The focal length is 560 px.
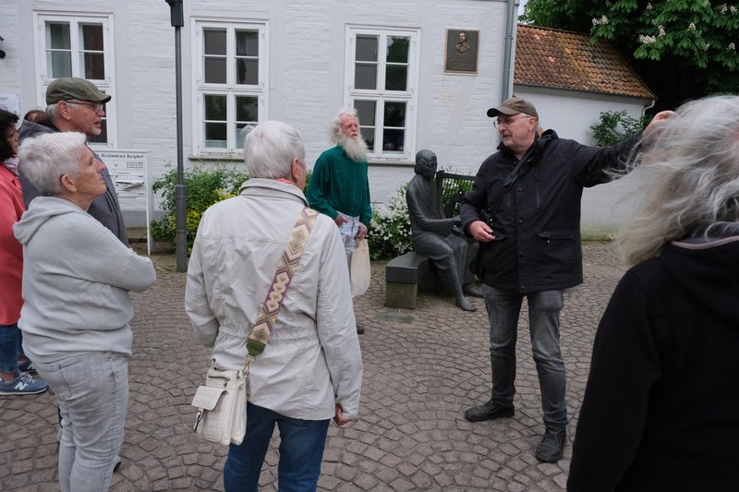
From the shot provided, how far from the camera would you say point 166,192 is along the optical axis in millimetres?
9039

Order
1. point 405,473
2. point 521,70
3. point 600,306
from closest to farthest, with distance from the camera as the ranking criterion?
point 405,473
point 600,306
point 521,70

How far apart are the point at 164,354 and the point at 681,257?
4319 millimetres

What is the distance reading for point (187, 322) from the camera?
18.3ft

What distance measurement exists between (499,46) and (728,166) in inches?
363

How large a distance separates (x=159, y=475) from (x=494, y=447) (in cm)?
187

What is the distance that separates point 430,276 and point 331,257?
4905mm

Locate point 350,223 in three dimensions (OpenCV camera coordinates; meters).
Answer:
(-0.16, -0.19, 4.80)

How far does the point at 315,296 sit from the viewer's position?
1979 mm

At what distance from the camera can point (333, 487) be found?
2.86 meters

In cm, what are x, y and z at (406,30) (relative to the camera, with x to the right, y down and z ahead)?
(64, -366, 952)

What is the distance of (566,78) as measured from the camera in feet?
37.5

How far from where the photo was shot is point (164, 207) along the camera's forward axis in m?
9.05

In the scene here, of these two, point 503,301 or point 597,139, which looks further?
point 597,139

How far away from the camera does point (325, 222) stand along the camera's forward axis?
6.56 ft

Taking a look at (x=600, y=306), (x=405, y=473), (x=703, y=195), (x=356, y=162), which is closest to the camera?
(x=703, y=195)

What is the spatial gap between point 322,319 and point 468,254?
5034 mm

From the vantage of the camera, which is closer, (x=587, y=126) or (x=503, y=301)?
(x=503, y=301)

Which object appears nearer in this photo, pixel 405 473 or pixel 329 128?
pixel 405 473

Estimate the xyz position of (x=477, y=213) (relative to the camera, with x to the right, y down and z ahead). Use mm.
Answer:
(657, -197, 3416)

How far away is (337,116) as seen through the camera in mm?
4758

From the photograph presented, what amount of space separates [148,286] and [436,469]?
6.00ft

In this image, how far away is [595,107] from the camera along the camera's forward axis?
11.5 metres
